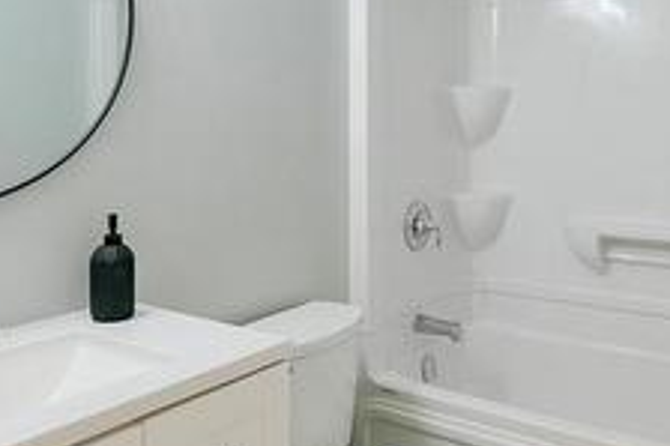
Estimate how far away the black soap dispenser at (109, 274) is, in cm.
134.9
